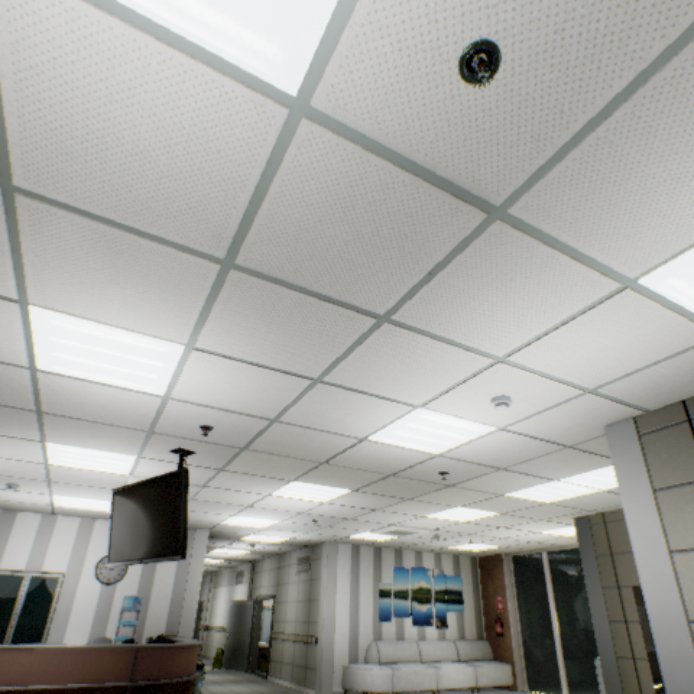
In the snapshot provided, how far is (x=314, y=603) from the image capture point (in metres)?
11.1

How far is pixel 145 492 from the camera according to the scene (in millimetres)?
4929

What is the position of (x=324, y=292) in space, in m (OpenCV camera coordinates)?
(-0.13, -0.31, 2.76)

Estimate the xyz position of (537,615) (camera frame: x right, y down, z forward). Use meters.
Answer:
(4.88, 6.90, 11.19)

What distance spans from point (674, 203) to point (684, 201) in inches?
1.6

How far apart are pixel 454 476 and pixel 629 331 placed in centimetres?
353

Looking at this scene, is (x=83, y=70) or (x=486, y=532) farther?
(x=486, y=532)

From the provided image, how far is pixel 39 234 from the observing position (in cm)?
244

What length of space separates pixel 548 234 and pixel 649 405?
2536mm

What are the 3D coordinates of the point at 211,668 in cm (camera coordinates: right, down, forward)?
(-442, 1055, 1438)

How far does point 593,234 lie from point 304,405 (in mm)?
2679

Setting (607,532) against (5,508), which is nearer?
(607,532)

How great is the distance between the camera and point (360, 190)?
2133 millimetres

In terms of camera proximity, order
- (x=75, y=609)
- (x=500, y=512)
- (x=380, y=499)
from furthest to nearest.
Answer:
(x=75, y=609)
(x=500, y=512)
(x=380, y=499)

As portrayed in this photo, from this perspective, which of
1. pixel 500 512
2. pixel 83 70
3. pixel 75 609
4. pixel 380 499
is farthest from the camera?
pixel 75 609

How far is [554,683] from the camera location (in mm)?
10247

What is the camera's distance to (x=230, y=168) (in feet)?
6.77

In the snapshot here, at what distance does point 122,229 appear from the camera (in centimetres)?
241

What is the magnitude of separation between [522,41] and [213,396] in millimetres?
3345

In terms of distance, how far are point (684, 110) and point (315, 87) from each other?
4.49 ft

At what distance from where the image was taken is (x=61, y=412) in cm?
447

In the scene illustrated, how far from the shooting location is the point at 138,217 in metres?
2.32

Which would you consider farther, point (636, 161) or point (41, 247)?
point (41, 247)
